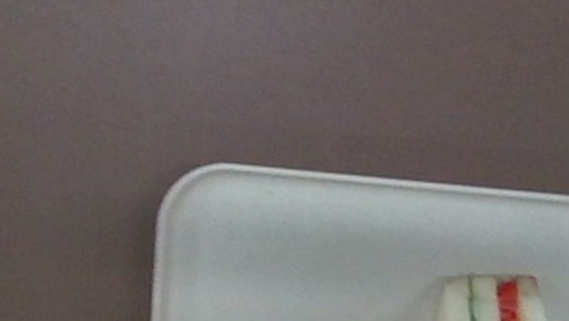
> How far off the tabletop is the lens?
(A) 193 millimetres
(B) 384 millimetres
(B) 384 millimetres
